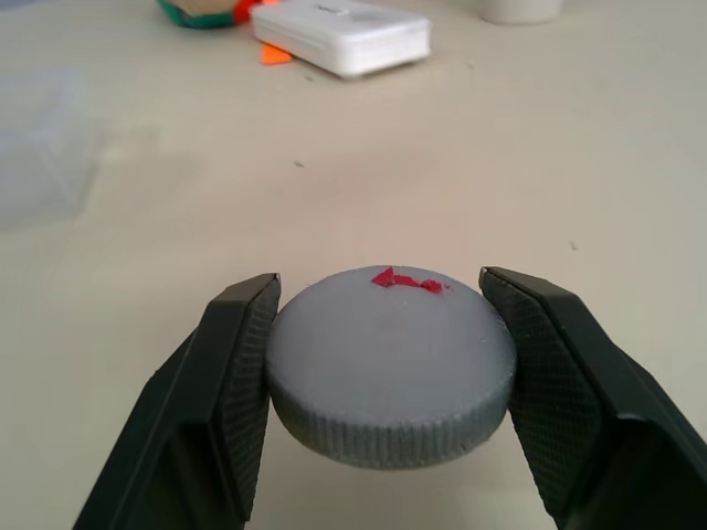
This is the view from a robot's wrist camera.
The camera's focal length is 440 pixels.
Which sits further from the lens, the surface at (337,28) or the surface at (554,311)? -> The surface at (337,28).
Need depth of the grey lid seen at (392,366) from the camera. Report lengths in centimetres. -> 7.4 cm.
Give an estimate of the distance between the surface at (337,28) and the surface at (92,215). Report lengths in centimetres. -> 21.6 cm.
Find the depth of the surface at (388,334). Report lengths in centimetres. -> 8.1 cm.
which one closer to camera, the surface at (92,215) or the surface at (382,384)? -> The surface at (382,384).
